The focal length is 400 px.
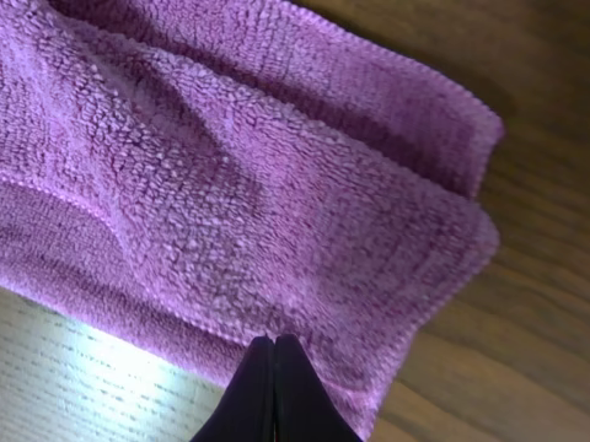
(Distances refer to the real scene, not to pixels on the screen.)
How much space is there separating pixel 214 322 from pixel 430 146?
3.48 inches

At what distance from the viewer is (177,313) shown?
130mm

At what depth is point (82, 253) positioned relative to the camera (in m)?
0.133

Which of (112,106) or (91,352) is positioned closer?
(112,106)

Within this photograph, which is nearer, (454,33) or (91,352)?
(454,33)

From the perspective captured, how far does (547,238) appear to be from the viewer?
0.136 m

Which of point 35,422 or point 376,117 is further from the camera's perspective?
point 35,422

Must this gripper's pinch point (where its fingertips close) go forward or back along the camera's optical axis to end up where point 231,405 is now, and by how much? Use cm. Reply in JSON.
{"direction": "back", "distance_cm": 3.3}

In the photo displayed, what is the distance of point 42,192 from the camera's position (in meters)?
0.130

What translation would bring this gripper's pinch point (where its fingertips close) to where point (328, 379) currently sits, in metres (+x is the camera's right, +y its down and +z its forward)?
(0.017, 0.017, 0.035)

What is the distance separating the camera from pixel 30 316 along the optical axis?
14.5 cm

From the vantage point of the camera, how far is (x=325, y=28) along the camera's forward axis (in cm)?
12.3

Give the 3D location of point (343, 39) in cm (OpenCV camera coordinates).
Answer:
(1.5, -5.6, 12.3)

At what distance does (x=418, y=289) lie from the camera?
0.391 ft

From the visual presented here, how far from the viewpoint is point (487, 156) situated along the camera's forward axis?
0.408 feet

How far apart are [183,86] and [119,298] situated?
74 millimetres

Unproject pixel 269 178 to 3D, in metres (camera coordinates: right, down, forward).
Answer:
(-0.008, -0.013, 0.122)

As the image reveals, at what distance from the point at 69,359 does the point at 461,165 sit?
0.156m

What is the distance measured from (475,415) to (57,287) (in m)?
0.155

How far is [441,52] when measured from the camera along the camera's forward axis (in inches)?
5.02

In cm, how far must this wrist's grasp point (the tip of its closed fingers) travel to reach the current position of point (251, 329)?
3.4

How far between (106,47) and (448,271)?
0.402 feet

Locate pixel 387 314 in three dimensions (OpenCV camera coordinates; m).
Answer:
(0.028, 0.028, 0.122)

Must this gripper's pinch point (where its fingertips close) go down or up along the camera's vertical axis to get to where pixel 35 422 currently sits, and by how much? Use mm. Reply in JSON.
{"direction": "down", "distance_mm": 46}

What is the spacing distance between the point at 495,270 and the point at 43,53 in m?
0.158
